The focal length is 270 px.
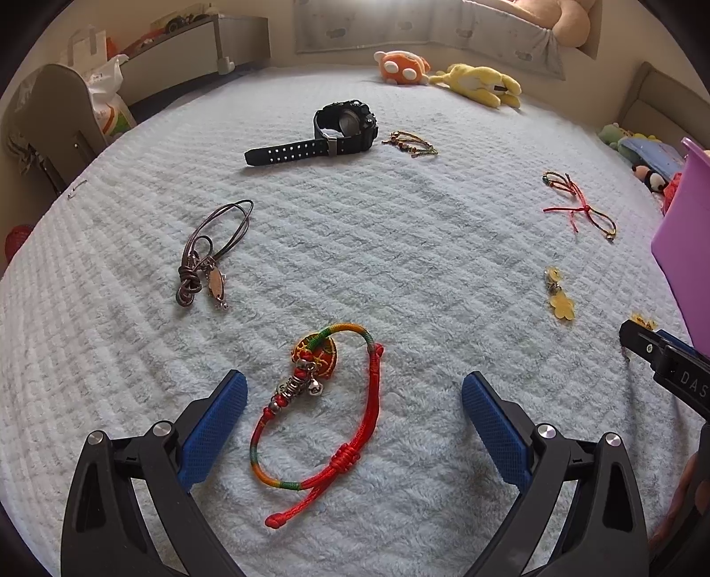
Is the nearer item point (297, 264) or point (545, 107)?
point (297, 264)

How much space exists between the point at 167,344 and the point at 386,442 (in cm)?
11.9

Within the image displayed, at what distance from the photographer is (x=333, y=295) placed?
13.9 cm

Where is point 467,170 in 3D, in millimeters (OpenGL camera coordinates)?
(112, 127, -235)

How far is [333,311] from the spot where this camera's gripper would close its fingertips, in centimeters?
3.0

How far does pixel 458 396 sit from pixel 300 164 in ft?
0.747

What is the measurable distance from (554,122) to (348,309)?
0.923 m

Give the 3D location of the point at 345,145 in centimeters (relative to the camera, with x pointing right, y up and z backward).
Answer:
(-1.0, 14.5, -23.4)

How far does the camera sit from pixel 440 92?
487mm

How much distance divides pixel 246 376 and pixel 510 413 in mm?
108

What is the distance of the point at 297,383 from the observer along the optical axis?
0.339 ft

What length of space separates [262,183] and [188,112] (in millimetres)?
474

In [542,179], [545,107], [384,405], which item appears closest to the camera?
[384,405]

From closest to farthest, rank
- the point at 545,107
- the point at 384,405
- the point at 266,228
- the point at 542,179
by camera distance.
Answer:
1. the point at 384,405
2. the point at 266,228
3. the point at 542,179
4. the point at 545,107

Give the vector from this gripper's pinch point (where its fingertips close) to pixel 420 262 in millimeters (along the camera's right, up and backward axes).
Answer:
(38, 55, -24)

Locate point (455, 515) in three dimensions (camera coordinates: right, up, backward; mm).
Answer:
(40, -87, -77)

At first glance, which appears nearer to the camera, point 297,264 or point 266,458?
point 266,458

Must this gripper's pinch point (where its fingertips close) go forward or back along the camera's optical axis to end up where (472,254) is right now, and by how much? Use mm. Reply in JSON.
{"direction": "forward", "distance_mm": 31}

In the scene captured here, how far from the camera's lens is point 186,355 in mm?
116

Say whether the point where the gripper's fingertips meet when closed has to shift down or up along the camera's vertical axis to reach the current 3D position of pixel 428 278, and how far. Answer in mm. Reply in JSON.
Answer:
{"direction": "up", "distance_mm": 45}

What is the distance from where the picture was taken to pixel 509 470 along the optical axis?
0.205 feet

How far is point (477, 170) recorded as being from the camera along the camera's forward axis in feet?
0.777

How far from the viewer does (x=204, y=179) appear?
0.219 meters

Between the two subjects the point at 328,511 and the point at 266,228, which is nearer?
the point at 328,511

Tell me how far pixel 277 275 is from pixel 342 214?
0.066 meters

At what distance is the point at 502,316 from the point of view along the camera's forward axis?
0.134m

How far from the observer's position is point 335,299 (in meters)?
0.138
